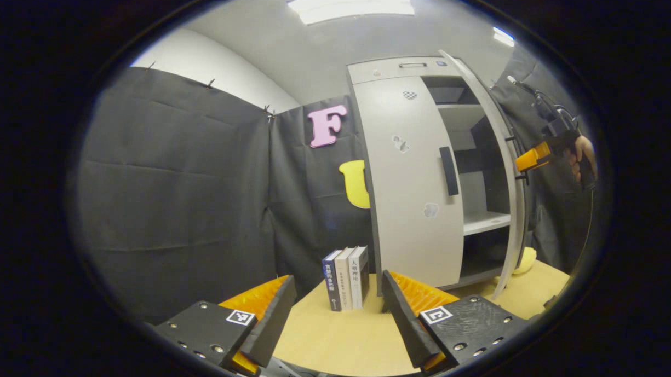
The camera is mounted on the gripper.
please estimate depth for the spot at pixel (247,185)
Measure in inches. About 40.7 inches
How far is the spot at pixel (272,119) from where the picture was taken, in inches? About 51.9 inches
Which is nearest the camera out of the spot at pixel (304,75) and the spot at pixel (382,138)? The spot at pixel (382,138)
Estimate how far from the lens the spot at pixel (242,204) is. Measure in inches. About 38.2 inches
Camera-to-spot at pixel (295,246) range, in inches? About 45.6 inches
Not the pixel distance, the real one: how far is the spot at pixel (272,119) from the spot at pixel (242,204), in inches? About 33.8 inches
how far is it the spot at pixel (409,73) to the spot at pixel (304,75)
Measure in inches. About 98.7 inches
